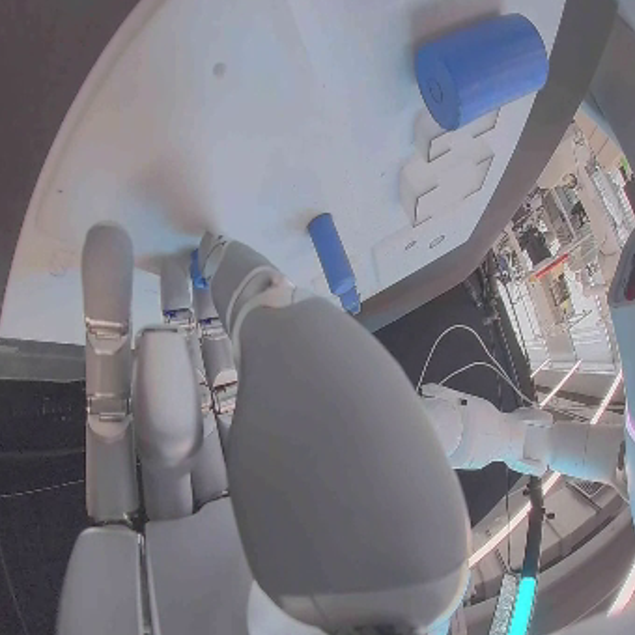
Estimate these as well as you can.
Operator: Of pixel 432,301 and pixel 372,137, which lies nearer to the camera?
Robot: Pixel 372,137
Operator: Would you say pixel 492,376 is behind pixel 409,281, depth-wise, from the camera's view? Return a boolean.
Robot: True
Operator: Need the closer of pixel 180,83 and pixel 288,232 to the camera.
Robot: Pixel 180,83
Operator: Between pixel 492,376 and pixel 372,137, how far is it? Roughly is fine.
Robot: 78 cm
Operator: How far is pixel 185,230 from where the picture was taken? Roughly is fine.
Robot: 12 cm
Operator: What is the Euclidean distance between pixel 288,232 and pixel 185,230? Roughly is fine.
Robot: 7 cm
